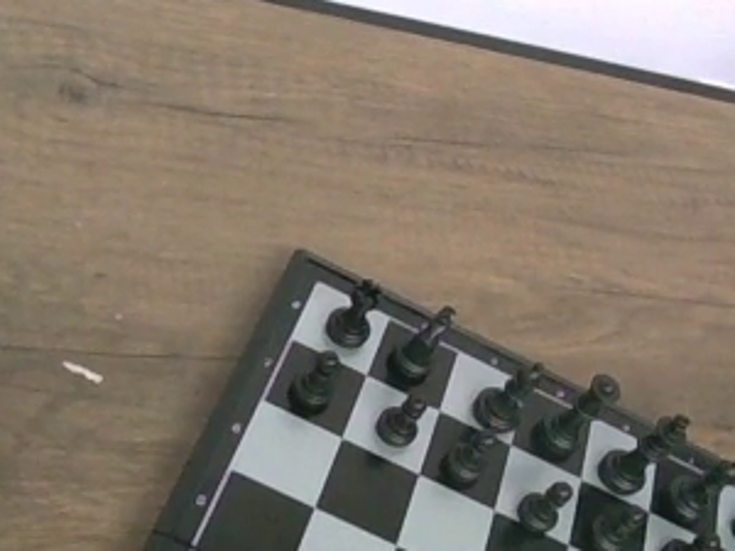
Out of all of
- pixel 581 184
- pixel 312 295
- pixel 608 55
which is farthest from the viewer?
pixel 608 55

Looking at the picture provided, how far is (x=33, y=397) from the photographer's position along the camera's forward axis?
0.333 m

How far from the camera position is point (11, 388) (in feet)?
1.088

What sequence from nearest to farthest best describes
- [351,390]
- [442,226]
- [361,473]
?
[361,473]
[351,390]
[442,226]

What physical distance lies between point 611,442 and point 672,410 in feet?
0.205

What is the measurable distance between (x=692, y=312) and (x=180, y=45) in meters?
0.286

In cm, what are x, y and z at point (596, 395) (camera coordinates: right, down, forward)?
(8.8, 4.6, 36.3)

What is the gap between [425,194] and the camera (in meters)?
0.471

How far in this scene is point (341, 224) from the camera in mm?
439

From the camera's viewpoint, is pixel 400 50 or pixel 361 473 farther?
pixel 400 50

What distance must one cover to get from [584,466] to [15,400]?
0.712 ft

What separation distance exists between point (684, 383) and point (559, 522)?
132 millimetres

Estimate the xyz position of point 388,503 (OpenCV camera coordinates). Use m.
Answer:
(0.008, 0.081, 0.336)

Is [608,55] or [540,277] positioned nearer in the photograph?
[540,277]

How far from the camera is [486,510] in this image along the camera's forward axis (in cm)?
34.8

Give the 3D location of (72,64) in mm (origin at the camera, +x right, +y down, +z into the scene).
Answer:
(-131, -93, 442)

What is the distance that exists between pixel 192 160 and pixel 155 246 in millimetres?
54

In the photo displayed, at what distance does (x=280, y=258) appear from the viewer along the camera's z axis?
1.354 ft

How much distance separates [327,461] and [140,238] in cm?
12.5

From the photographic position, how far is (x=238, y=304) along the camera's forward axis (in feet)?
1.279

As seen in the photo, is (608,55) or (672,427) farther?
(608,55)

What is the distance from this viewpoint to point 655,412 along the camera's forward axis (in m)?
0.434

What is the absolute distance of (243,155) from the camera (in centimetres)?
44.5
